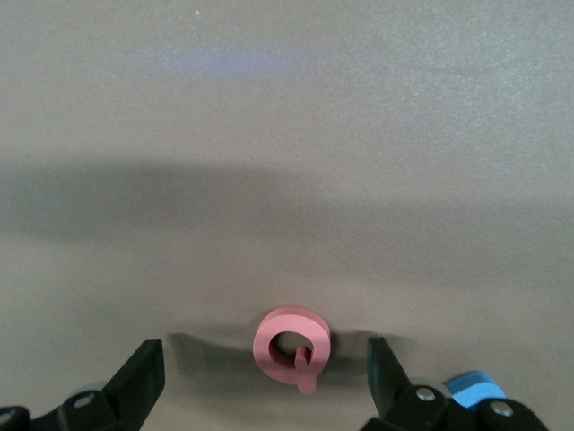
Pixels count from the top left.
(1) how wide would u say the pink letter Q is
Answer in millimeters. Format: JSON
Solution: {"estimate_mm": 32}
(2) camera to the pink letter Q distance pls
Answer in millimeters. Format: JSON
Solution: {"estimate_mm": 145}
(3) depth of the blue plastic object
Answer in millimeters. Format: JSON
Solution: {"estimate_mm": 142}
